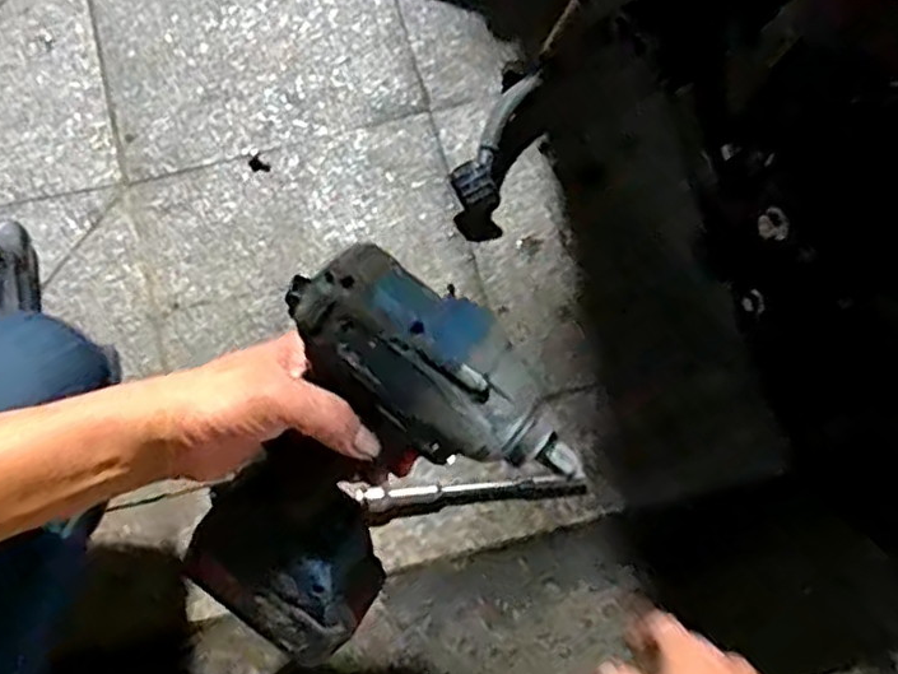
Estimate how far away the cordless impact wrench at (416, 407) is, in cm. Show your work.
Edges: (183, 568), (516, 350)
Actual span parallel to the image plane ≈ 21.8 cm
Apparent span = sqrt((516 - 183)^2 + (568 - 350)^2) = 398 px
Focal length ≈ 830 px
Distance from the camera = focal length * actual span / apparent span = 830 * 21.8 / 398 = 45.5 cm
